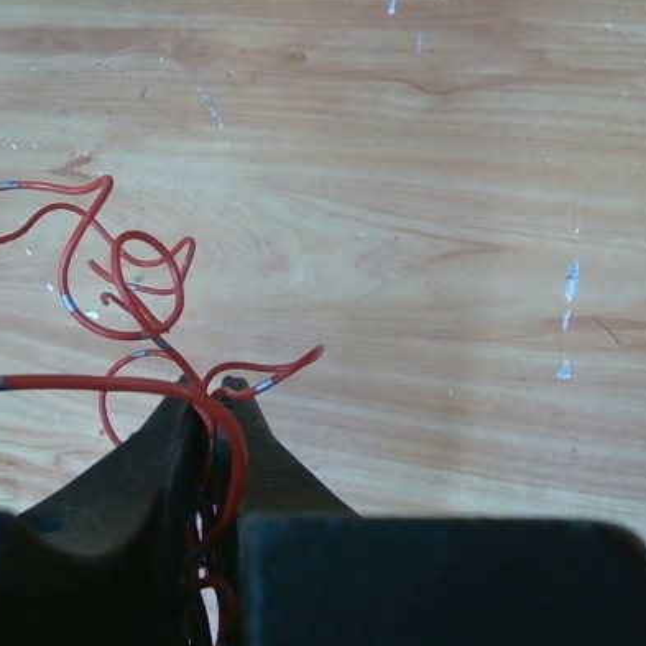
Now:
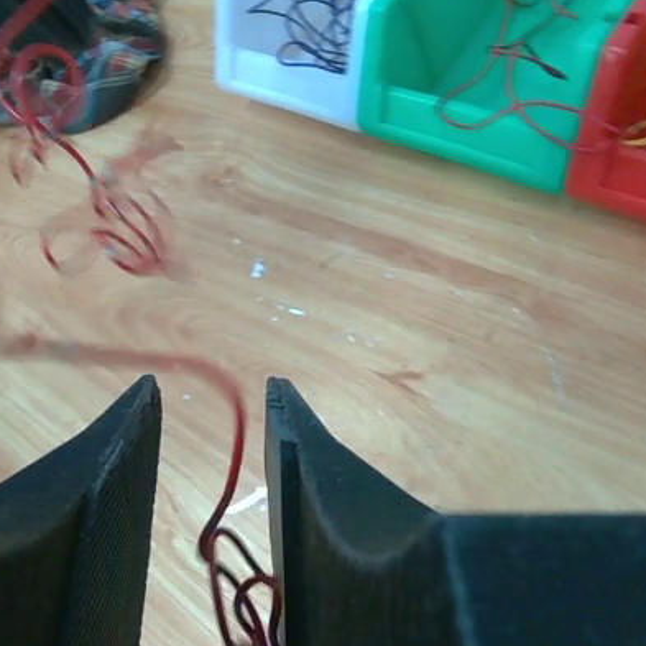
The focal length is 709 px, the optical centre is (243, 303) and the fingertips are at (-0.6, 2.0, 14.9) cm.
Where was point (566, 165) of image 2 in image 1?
out of view
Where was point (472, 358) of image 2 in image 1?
[134, 122]
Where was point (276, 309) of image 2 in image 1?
out of view
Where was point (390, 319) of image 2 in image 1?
[47, 113]
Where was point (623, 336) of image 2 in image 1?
[263, 49]
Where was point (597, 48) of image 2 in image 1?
out of view
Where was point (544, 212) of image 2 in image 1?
out of view
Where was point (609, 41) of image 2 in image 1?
out of view
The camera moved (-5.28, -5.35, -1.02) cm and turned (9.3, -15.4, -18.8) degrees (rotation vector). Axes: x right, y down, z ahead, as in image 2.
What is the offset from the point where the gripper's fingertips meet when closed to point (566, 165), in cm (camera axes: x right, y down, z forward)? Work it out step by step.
Same point in image 1: out of view, so can't triangulate
Depth by eye ≈ 31.9 cm
Right of the camera = (x − centre x) × depth ÷ focal length = (566 − 243) × 31.9 ÷ 709 = 14.5 cm
Down from the camera = (y − centre y) × depth ÷ focal length = (165 − 303) × 31.9 ÷ 709 = -6.2 cm
From the fingertips = (right, down, depth) − fingertips = (14.5, -6.2, 31.9) − (-0.6, 2.0, 14.9) = (15.1, -8.2, 17.0) cm
Between the fingers? no
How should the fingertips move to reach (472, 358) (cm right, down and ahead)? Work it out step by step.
Same point in image 1: (134, 122)
Lens distortion: small
Without the rotation = (134, 122) rotated by (-9.3, 15.4, 18.8) degrees = (367, 245)
Shift in y = 245 − 358 = -113 px
Pixels from centre = 245 − 303 = -58 px
Depth = (focal length × move down − pixels from centre × move ahead) ÷ shift = (709 × (-5.35) − (-58) × (-1.02)) ÷ (-113) = (-3793.15 − 59.16) ÷ (-113) = -3852.31 ÷ (-113) = 34.1 cm
Right of the camera = (x − centre x) × depth ÷ focal length = (472 − 243) × 34.1 ÷ 709 = 11.0 cm
Down from the camera = (y − centre y) × depth ÷ focal length = (358 − 303) × 34.1 ÷ 709 = 2.6 cm
From the fingertips = (right, down, depth) − fingertips = (11.0, 2.6, 34.1) − (-0.6, 2.0, 14.9) = (11.6, 0.6, 19.2) cm
Between the fingers? no
